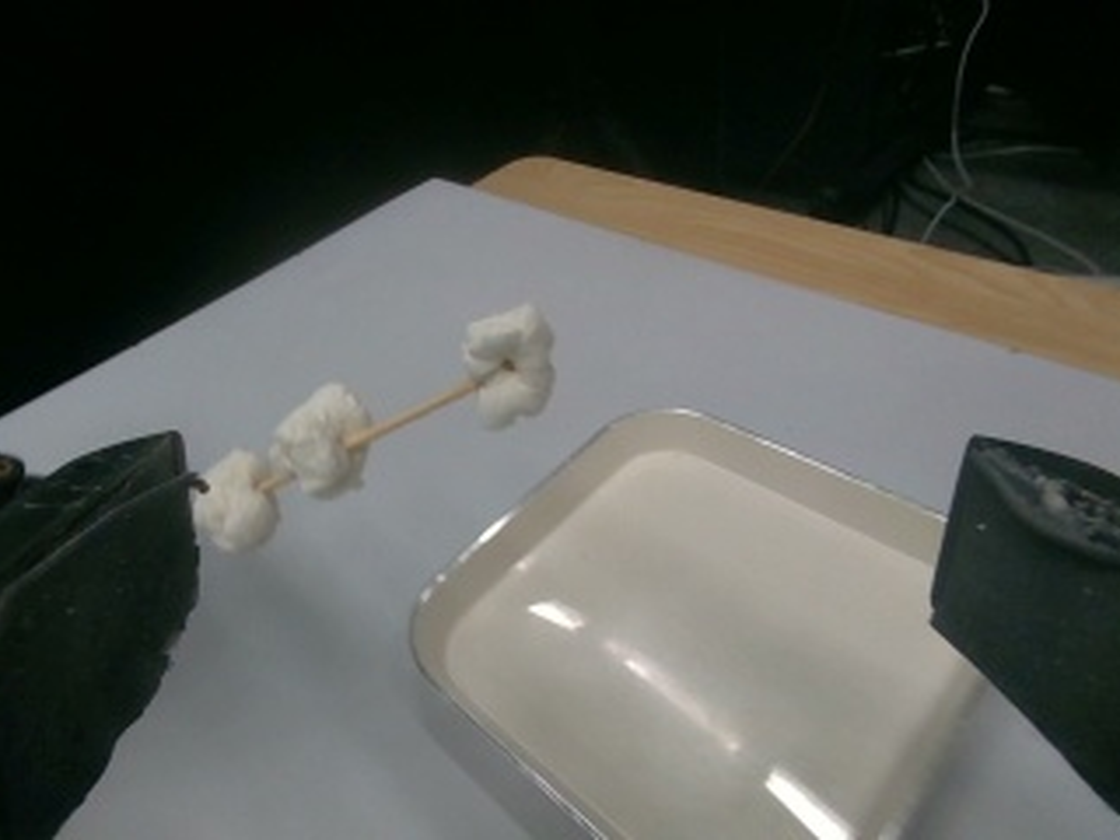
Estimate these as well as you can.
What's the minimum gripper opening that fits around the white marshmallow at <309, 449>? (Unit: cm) 2.0
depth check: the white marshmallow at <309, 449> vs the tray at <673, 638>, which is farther tray
